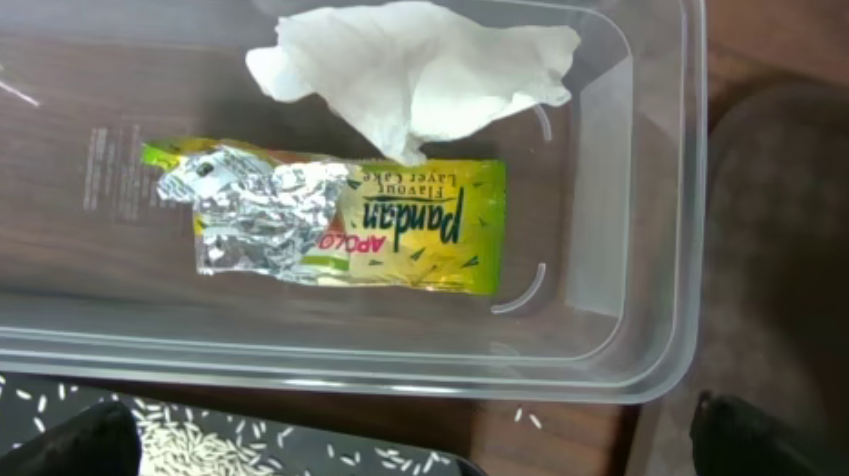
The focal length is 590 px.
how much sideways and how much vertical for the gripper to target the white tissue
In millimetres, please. right by 2 and up by 27
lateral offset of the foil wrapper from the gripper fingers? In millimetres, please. left by 57
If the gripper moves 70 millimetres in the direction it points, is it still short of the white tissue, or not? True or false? true
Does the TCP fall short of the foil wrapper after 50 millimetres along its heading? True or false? true
